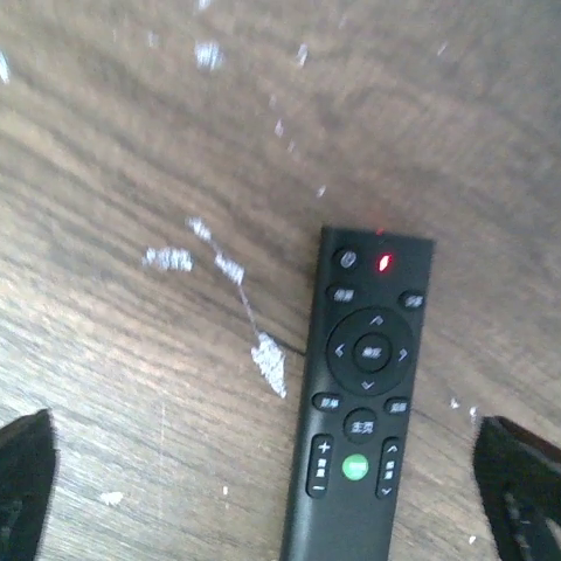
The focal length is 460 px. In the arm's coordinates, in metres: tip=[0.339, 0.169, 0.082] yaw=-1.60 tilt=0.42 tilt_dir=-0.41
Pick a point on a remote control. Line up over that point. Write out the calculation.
Remote control: pixel (372, 274)
Spot straight below the gripper: (243, 370)
Offset right in the picture ~ 0.040 m
Offset up in the picture ~ 0.034 m
Picture right, in the arm's axes = (cos(yaw), sin(yaw)) = (cos(-1.60), sin(-1.60)) = (-0.029, -1.000)
Picture up, in the arm's axes = (-sin(yaw), cos(yaw)) = (1.000, -0.029)
Move = offset right * picture right + offset up * picture up = 0.040 * (-0.029, -1.000) + 0.034 * (1.000, -0.029) = (0.033, -0.041) m
Goal = tip + move = (0.339, 0.169) + (0.033, -0.041) = (0.372, 0.128) m
Length of the move = sqrt(0.033**2 + (-0.041)**2) = 0.053 m
Lined up before moving (within 0.02 m)? 0.053 >= 0.02, so no
